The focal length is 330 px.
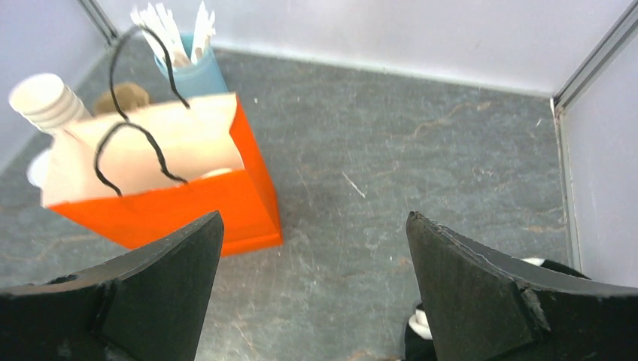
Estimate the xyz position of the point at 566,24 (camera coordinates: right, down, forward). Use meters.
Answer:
(0.461, -0.290, 0.595)

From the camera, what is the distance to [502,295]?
0.238ft

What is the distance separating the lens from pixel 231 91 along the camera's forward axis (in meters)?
0.765

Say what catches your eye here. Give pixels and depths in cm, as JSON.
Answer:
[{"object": "bag", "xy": [188, 210], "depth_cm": 38.3}]

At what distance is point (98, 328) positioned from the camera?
65mm

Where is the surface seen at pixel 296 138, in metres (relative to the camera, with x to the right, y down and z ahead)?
(-0.043, -0.092, 0.683)

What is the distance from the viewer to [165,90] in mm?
779

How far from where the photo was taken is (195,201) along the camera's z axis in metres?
0.368

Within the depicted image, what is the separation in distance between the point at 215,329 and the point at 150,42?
1.699ft

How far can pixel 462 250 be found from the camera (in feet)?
0.313

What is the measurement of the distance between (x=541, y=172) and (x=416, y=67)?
34.6cm

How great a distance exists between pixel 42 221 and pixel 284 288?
0.498m

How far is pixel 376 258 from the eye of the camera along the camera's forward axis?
548 mm

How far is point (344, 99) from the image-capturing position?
729 millimetres

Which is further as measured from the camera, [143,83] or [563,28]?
[143,83]

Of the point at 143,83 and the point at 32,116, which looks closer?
the point at 32,116

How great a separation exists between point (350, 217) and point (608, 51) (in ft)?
1.845

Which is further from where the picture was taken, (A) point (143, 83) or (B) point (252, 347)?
(A) point (143, 83)
